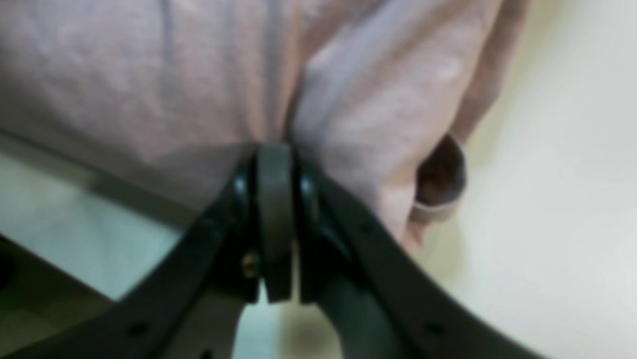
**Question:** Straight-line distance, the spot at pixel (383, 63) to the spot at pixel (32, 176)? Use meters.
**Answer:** about 0.134 meters

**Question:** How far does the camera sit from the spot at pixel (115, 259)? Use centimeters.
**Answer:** about 13.1 centimeters

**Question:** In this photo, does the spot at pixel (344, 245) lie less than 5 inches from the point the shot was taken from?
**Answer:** yes

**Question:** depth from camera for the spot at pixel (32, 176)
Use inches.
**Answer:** about 5.3 inches

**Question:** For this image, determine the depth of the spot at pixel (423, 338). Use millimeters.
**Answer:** about 55 millimeters

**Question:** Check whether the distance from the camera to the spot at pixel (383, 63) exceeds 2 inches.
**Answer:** yes

